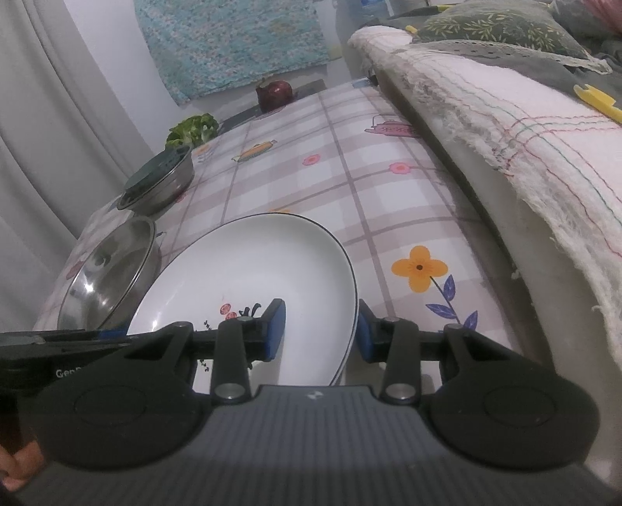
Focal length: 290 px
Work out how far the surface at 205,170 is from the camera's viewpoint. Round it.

About 0.46 meters from the camera.

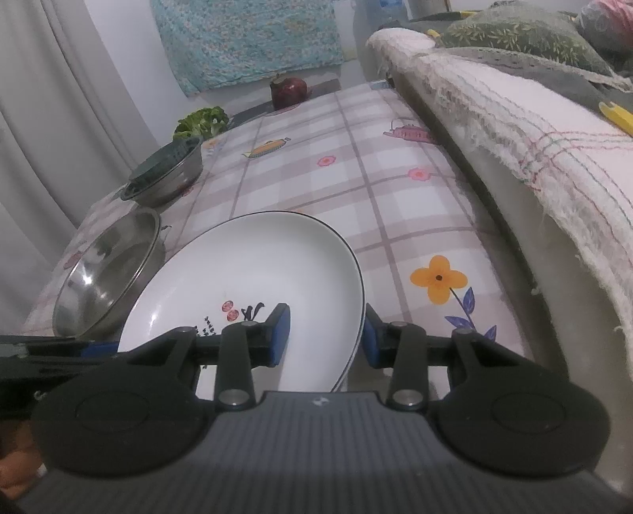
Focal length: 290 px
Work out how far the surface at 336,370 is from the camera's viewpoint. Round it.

About 0.13 meters from the camera.

